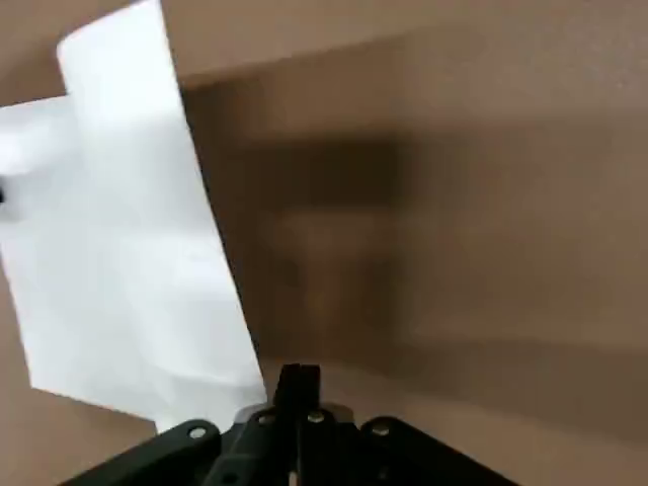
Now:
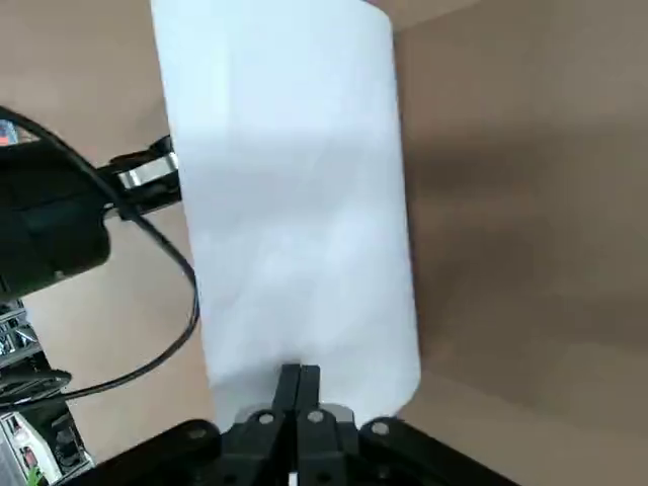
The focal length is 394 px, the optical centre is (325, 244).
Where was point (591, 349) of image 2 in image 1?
hidden
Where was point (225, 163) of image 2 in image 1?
out of view
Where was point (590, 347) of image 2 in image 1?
hidden
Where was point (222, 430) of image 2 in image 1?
on the gripper
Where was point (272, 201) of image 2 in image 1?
out of view
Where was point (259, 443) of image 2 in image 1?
on the gripper
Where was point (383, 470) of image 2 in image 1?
on the gripper
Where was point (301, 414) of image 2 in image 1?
on the gripper
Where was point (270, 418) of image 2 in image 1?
on the gripper
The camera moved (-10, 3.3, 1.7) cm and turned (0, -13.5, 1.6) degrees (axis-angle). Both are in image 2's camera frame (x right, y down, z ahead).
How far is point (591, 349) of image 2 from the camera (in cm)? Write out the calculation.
In image 1: hidden, so can't triangulate
Depth by eye ≈ 18.8 cm
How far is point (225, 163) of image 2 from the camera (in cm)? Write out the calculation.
In image 1: out of view, so can't triangulate
Depth by eye ≈ 13.8 cm
